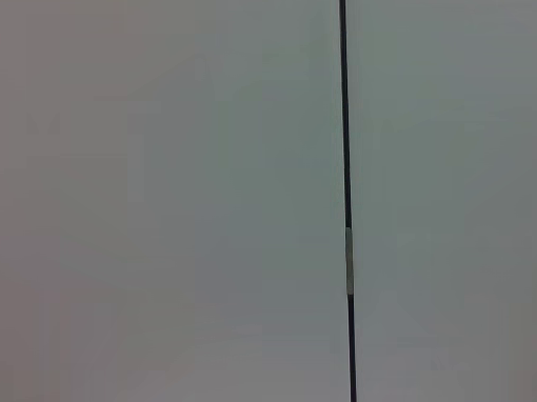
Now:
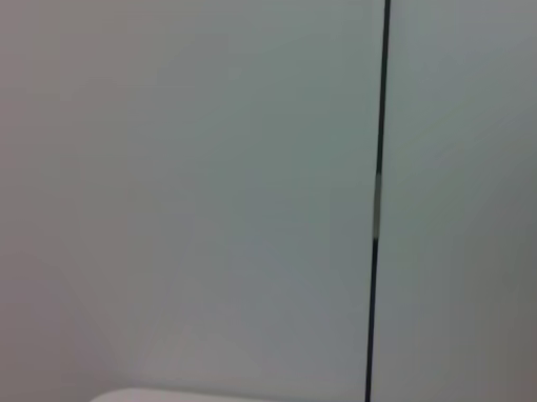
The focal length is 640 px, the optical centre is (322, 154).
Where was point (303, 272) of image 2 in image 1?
[280, 337]
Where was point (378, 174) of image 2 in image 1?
[347, 230]
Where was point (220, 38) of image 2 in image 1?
[178, 107]
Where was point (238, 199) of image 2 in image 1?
[208, 268]
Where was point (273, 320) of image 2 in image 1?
[252, 390]
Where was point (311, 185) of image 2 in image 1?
[281, 248]
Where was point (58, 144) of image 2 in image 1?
[20, 227]
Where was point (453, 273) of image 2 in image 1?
[431, 325]
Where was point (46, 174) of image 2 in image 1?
[10, 258]
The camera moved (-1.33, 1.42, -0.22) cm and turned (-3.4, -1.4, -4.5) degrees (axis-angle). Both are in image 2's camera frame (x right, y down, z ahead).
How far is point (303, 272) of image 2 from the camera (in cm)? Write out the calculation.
Same point in image 1: (280, 337)
Lens distortion: small
Corrected for the turn = (280, 337) rotated by (3.4, 1.4, 4.5) degrees = (284, 293)
Disparity in y = 293 - 272 = 21 px
Pixels from centre = 293 - 154 = 139 px
Depth = (focal length · move down - pixels from centre · move ahead) / disparity = (640 · 1.42 - 139 · (-0.22)) / 21 = (908.8 - (-30.58)) / 21 = 939.38 / 21 = 44.7 cm
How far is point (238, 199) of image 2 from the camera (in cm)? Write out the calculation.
Same point in image 1: (208, 268)
Lens distortion: small
Corrected for the turn = (208, 268) rotated by (3.4, 1.4, 4.5) degrees = (218, 220)
Disparity in y = 220 - 199 = 21 px
Pixels from centre = 220 - 154 = 66 px
Depth = (focal length · move down - pixels from centre · move ahead) / disparity = (640 · 1.42 - 66 · (-0.22)) / 21 = (908.8 - (-14.52)) / 21 = 923.32 / 21 = 44.0 cm
